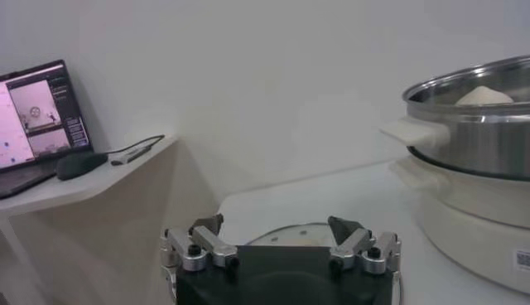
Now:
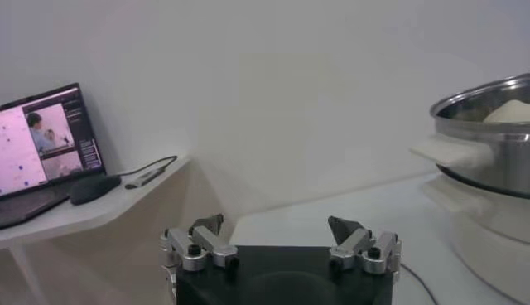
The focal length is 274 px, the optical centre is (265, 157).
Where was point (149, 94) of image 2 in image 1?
[136, 72]
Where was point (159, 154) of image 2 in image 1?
[146, 133]
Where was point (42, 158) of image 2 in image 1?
[28, 135]
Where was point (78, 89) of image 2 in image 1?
[63, 66]
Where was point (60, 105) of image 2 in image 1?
[45, 82]
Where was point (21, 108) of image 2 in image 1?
[4, 84]
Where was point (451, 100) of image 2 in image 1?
[424, 86]
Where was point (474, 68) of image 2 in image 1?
[454, 55]
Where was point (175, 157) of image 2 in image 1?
[163, 136]
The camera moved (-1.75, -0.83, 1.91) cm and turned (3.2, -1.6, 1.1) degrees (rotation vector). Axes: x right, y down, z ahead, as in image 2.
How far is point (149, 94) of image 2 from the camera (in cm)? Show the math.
Same point in image 1: (136, 72)
Lens distortion: small
Corrected for the turn = (136, 72) rotated by (-3.2, 1.6, -1.1) degrees = (146, 92)
Parallax in x = 146 - 149 = -3 px, too small to triangulate
Estimated depth ~ 71.1 cm
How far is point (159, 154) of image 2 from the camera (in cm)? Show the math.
Same point in image 1: (146, 133)
Lens distortion: small
Corrected for the turn = (146, 133) rotated by (-3.2, 1.6, -1.1) degrees = (155, 151)
Parallax in x = 155 - 159 = -4 px, too small to triangulate
Estimated depth ~ 74.7 cm
